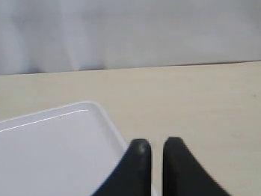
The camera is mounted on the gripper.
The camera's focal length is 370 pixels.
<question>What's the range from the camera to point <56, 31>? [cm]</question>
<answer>Point <56, 31> has a depth from the camera of 67.1 centimeters.</answer>
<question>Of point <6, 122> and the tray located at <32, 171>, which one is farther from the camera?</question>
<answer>For the tray located at <32, 171> versus point <6, 122>, the deeper object is point <6, 122>.</answer>
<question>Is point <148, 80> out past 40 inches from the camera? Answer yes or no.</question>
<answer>No</answer>
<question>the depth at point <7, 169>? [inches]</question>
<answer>The estimated depth of point <7, 169> from the camera is 18.4 inches.</answer>
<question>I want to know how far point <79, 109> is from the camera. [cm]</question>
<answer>From where the picture was taken, point <79, 109> is about 58.1 centimeters away.</answer>
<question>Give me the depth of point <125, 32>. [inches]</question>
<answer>The z-distance from the camera to point <125, 32> is 26.6 inches.</answer>
